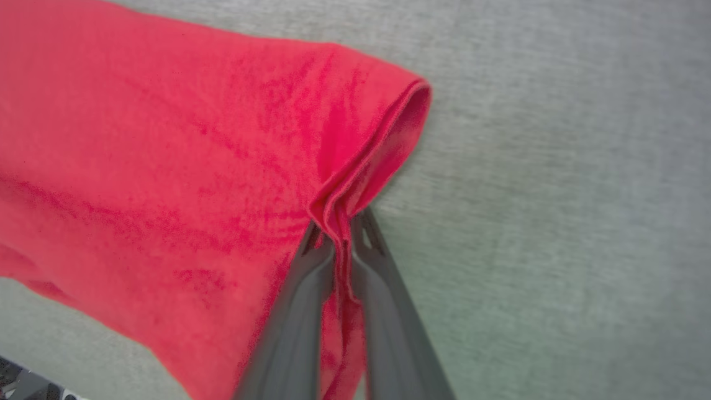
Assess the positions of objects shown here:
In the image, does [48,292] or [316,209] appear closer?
[316,209]

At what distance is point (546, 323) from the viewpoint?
101 mm

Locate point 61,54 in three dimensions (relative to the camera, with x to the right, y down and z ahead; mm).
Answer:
(-118, -58, 110)

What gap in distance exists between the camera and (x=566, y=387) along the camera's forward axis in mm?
102

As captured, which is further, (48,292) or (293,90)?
(48,292)

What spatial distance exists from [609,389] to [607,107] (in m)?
0.092

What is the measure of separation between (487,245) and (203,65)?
0.379 feet

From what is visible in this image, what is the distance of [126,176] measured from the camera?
0.367ft

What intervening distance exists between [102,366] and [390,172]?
0.506ft

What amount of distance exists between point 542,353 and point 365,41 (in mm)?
119

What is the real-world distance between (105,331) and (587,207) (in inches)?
7.46

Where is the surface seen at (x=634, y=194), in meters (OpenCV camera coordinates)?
(0.088, -0.002, 0.097)

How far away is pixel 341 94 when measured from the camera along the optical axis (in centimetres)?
9.6

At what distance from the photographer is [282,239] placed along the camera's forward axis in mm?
106

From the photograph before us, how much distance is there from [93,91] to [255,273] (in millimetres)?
96

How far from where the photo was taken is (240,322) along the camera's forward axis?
0.368 ft

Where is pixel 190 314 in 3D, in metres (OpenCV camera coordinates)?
(-0.065, 0.045, 0.115)

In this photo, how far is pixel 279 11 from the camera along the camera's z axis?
0.341 feet

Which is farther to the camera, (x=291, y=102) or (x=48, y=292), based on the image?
(x=48, y=292)

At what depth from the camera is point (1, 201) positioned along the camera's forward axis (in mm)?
116

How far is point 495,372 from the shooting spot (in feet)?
0.341
